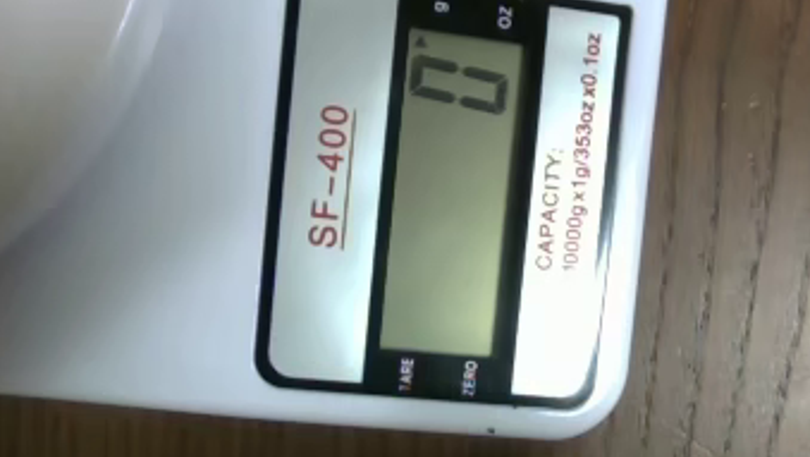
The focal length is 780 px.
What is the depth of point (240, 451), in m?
0.146
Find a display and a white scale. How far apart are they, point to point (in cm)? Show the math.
Display: at (459, 113), depth ≈ 12.7 cm
White scale: at (333, 250), depth ≈ 12.5 cm
Offset across the image ≈ 3.0 cm
Depth offset = 12.7 − 12.5 = 0.2 cm
Distance = √(offset across the image² + depth offset²) = √(3.0² + 0.2²) = 3.0 cm
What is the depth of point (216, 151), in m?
0.121
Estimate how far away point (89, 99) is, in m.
0.110
